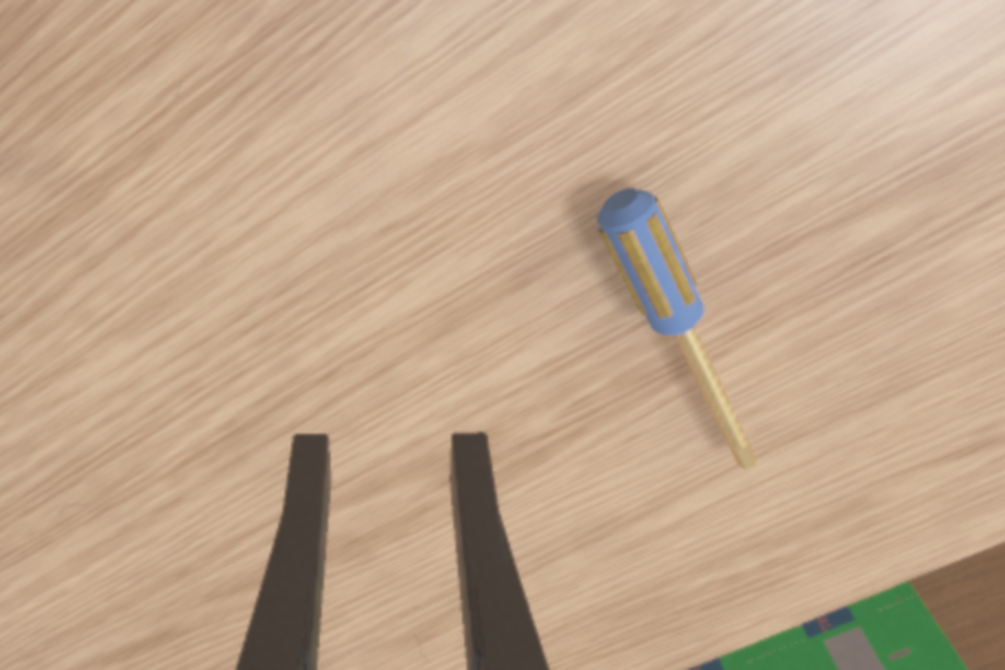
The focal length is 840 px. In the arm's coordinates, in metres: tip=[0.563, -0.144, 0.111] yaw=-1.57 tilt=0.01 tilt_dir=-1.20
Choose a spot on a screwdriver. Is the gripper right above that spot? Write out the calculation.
Screwdriver: at (666, 294)
Going straight down, the gripper lands at: (382, 154)
Gap right in the image ≈ 0.076 m
Gap up in the image ≈ -0.034 m
Image right, in the arm's axes = (cos(yaw), sin(yaw)) = (cos(-1.57), sin(-1.57)) = (0.001, -1.000)
Image up, in the arm's axes = (-sin(yaw), cos(yaw)) = (1.000, 0.001)
Move = gap right × image right + gap up × image up = 0.076 × (0.001, -1.000) + (-0.034) × (1.000, 0.001) = (-0.034, -0.076) m
New position = tip + move = (0.563, -0.144) + (-0.034, -0.076) = (0.529, -0.220) m
Distance to move = √((-0.034)² + (-0.076)²) = 0.083 m
Lined up (within 0.02 m)? 0.083 ≥ 0.02, so no
